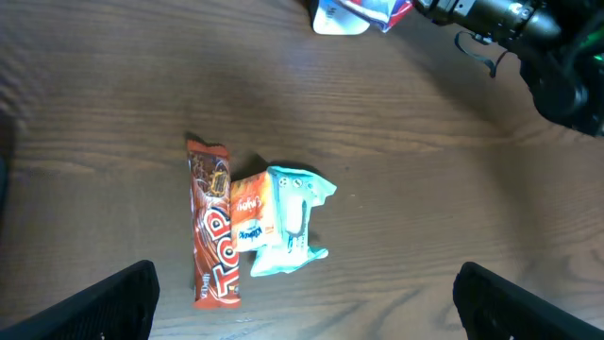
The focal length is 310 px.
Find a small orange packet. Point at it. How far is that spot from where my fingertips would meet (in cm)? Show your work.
Where the fingertips would meet: pixel (301, 279), depth ≈ 9.5 cm
Small orange packet: pixel (255, 231), depth ≈ 30.3 cm
Forward = object depth - fingertip depth = 30.3 - 9.5 = 20.8 cm
Right of the fingertips ≈ -4.8 cm
Down from the fingertips ≈ 2.7 cm
Straight-line distance = sqrt(forward^2 + right^2 + down^2) = sqrt(20.8^2 + (-4.8)^2 + 2.7^2) = 21.5 cm
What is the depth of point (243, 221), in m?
0.310
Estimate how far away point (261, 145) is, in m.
0.380
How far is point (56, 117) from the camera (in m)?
0.327
